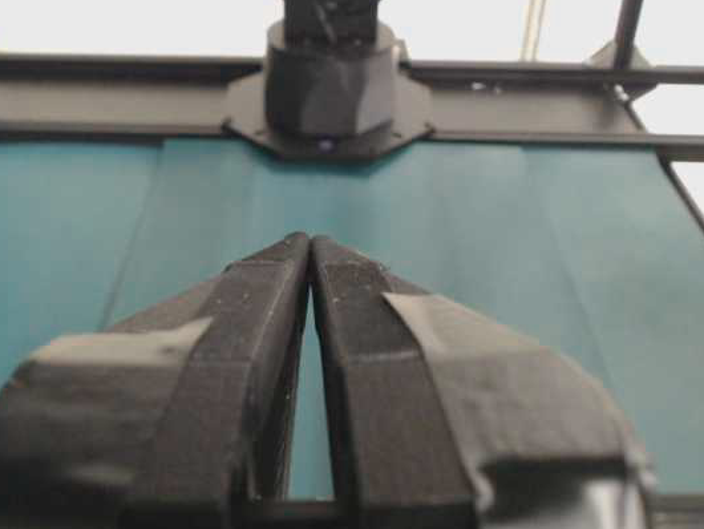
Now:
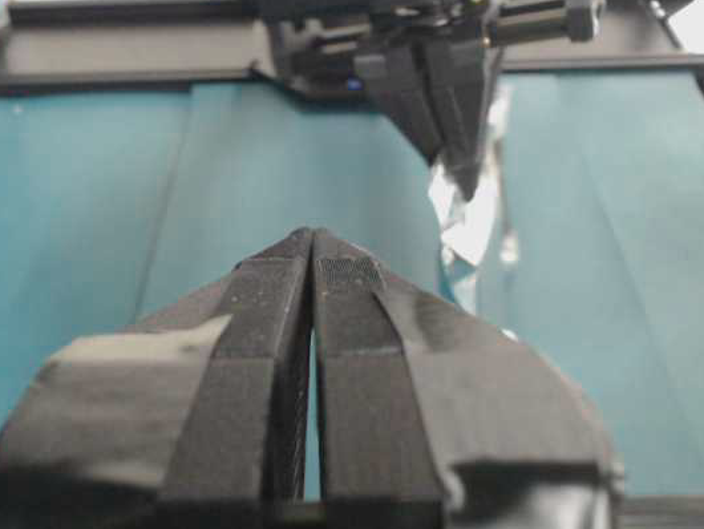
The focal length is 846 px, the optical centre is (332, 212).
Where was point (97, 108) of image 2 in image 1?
[67, 156]
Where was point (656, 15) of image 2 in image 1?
[620, 99]
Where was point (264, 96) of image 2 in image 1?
[236, 152]
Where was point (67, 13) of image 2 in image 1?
[43, 68]
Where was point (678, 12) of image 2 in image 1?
[641, 97]
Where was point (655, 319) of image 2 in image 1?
[618, 377]
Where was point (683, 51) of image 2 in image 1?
[645, 131]
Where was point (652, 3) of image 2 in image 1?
[616, 87]
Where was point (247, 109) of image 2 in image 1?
[218, 164]
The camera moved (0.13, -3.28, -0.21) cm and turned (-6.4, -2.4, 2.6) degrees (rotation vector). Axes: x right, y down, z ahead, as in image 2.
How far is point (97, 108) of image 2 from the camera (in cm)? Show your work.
Match in image 1: (67, 156)
Lens distortion: small
Without the rotation = (67, 156) rotated by (6.4, 2.4, -2.6) degrees = (98, 73)
Disparity in y = 73 − 108 = -35 px
Pixels from centre = 73 − 212 = -139 px
Depth = (focal length × move down − pixels from centre × move ahead) ÷ disparity = (846 × (-3.28) − (-139) × (-0.21)) ÷ (-35) = (-2774.88 − 29.19) ÷ (-35) = -2804.07 ÷ (-35) = 80.1 cm
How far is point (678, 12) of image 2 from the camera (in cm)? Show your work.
Match in image 1: (641, 97)
Lens distortion: small
Without the rotation = (641, 97) rotated by (6.4, 2.4, -2.6) degrees = (682, -19)
Disparity in y = -19 − 12 = -31 px
Pixels from centre = -19 − 212 = -231 px
Depth = (focal length × move down − pixels from centre × move ahead) ÷ disparity = (846 × (-3.28) − (-231) × (-0.21)) ÷ (-31) = (-2774.88 − 48.51) ÷ (-31) = -2823.39 ÷ (-31) = 91.1 cm
